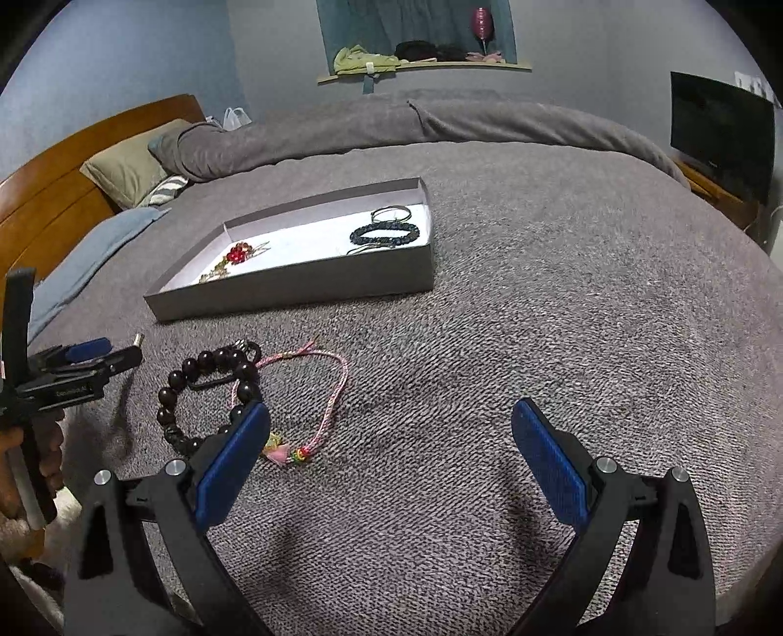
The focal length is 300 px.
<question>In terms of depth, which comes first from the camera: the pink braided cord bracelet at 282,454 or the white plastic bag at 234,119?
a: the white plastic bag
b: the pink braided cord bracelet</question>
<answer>b</answer>
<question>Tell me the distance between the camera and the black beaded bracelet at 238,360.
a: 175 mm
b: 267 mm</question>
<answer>a</answer>
